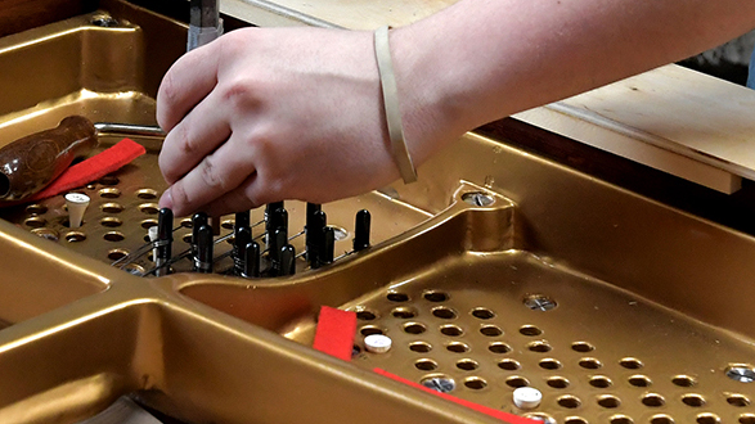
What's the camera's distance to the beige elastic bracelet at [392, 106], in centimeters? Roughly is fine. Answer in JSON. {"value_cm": 103}
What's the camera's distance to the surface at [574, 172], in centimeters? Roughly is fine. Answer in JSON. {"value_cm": 112}
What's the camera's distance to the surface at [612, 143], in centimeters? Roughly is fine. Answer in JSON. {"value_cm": 110}
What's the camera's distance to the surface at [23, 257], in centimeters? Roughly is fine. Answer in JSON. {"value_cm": 105}
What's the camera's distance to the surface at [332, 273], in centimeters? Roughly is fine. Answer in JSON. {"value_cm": 108}
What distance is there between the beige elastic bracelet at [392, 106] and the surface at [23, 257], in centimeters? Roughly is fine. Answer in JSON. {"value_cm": 17}
